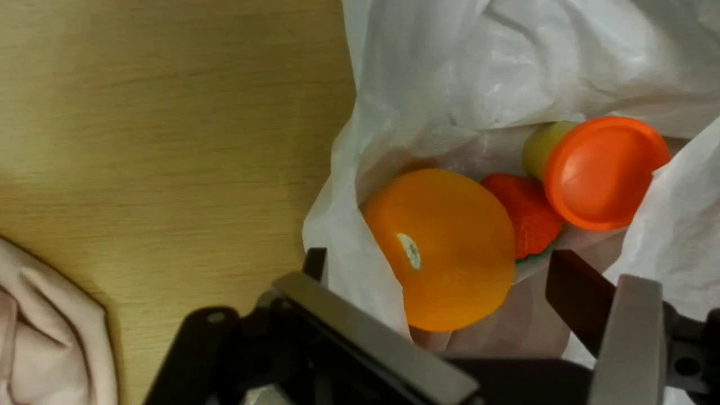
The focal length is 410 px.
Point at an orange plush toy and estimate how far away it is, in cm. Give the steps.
Pixel: (450, 247)
Endpoints: (417, 170), (479, 320)
Apparent size = √((479 − 417)² + (320 − 170)²) = 162 px
Actual size ≈ 7.6 cm
Depth = focal length × actual size / apparent size = 410 × 7.6 / 162 = 19.2 cm
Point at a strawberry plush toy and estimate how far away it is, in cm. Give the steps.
Pixel: (523, 213)
Endpoints: (510, 175), (544, 249)
Apparent size = √((544 − 510)² + (249 − 175)²) = 81 px
Actual size ≈ 4.2 cm
Depth = focal length × actual size / apparent size = 410 × 4.2 / 81 = 21.3 cm
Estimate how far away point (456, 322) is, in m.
0.19
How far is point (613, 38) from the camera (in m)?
0.19
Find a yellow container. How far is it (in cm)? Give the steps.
Pixel: (602, 172)
Endpoints: (558, 214), (619, 117)
Apparent size = √((619 − 558)² + (214 − 117)²) = 115 px
Actual size ≈ 4.8 cm
Depth = focal length × actual size / apparent size = 410 × 4.8 / 115 = 17.1 cm
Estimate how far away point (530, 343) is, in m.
0.26
